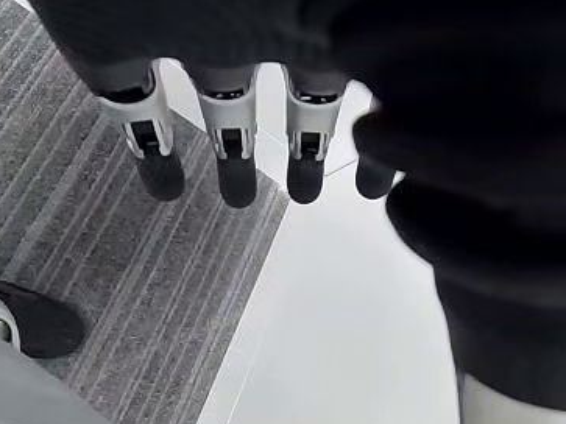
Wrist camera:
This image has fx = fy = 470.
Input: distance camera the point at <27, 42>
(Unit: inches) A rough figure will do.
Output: 22
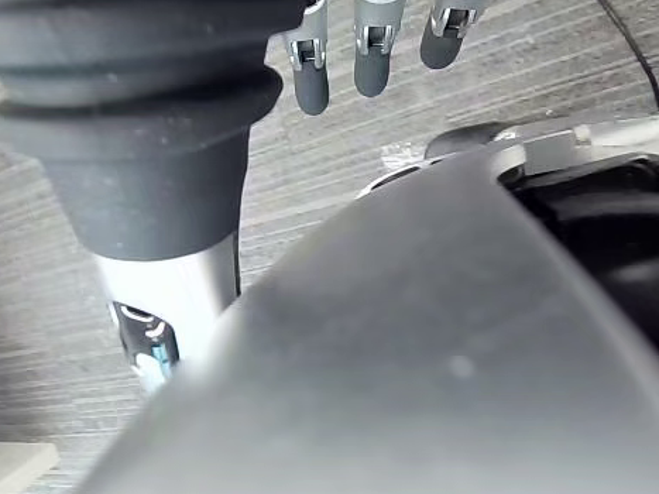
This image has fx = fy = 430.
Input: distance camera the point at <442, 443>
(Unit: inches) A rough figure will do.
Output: 2
